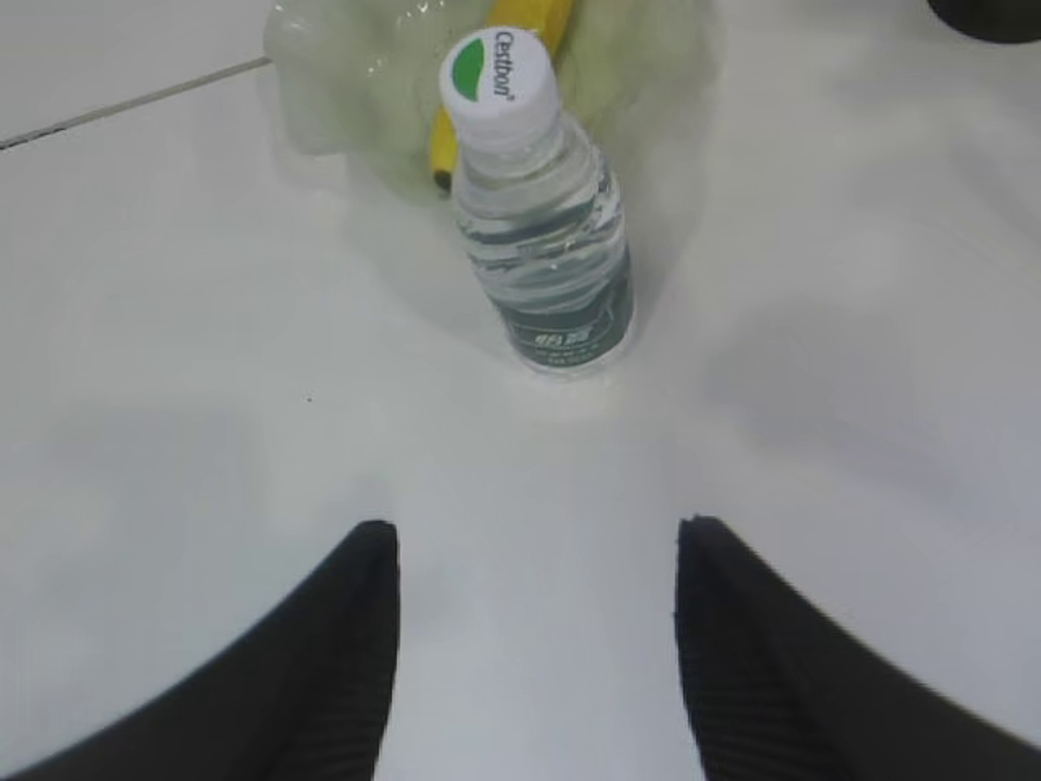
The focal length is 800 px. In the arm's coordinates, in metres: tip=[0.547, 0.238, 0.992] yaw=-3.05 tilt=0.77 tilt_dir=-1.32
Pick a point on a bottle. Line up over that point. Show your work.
Bottle: at (537, 196)
Spot straight below the gripper: (613, 652)
Offset right in the image ≈ -0.012 m
Offset up in the image ≈ 0.129 m
Image right, in the arm's axes = (cos(yaw), sin(yaw)) = (cos(-3.05), sin(-3.05)) = (-0.996, -0.091)
Image up, in the arm's axes = (-sin(yaw), cos(yaw)) = (0.091, -0.996)
Move = offset right × image right + offset up × image up = -0.012 × (-0.996, -0.091) + 0.129 × (0.091, -0.996) = (0.024, -0.127) m
Target = tip + move = (0.547, 0.238) + (0.024, -0.127) = (0.571, 0.111) m
Length of the move = √(0.024² + (-0.127)²) = 0.129 m
Lined up to begin with (within 0.02 m)? 0.129 ≥ 0.02, so no
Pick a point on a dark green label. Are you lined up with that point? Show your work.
Dark green label: at (561, 340)
Spot straight below the gripper: (613, 652)
Offset right in the image ≈ -0.014 m
Offset up in the image ≈ 0.116 m
Image right, in the arm's axes = (cos(yaw), sin(yaw)) = (cos(-3.05), sin(-3.05)) = (-0.996, -0.091)
Image up, in the arm's axes = (-sin(yaw), cos(yaw)) = (0.091, -0.996)
Move = offset right × image right + offset up × image up = -0.014 × (-0.996, -0.091) + 0.116 × (0.091, -0.996) = (0.025, -0.114) m
Target = tip + move = (0.547, 0.238) + (0.025, -0.114) = (0.572, 0.124) m
Length of the move = √(0.025² + (-0.114)²) = 0.117 m
Lined up (within 0.02 m)? 0.117 ≥ 0.02, so no
